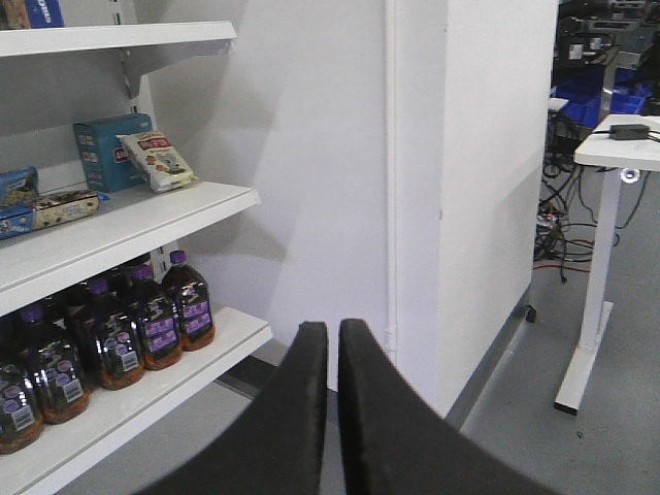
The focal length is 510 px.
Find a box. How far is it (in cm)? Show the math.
Location: (110, 172)
Opposite edges: (111, 118), (124, 188)
Size in the image = sqrt((124 - 111)^2 + (188 - 118)^2) = 71 px
Real size ≈ 14.5 cm
Depth = focal length * real size / size in the image = 510 * 14.5 / 71 = 104.2 cm
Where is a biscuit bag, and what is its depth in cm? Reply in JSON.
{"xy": [152, 154], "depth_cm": 103.9}
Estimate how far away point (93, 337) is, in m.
0.90
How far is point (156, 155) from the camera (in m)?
1.04
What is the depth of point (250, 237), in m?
1.34
